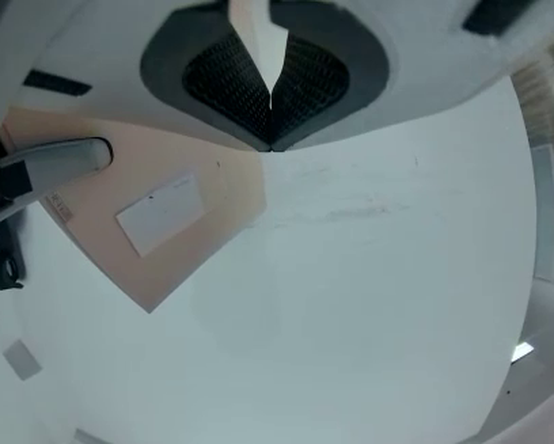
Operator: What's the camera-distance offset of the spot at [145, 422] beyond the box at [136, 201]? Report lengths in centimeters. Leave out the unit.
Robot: 35.4
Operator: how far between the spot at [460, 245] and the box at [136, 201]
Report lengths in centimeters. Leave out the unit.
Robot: 68.6
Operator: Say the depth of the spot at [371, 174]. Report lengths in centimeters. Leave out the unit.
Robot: 46.0
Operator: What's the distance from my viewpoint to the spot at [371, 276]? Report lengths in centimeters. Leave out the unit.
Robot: 46.2
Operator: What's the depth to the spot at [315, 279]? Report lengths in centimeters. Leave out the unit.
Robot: 46.9
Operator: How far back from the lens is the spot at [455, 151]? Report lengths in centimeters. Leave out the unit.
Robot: 44.5
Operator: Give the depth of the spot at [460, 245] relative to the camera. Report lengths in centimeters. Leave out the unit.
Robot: 44.6
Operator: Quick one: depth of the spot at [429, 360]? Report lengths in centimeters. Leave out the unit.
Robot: 45.1
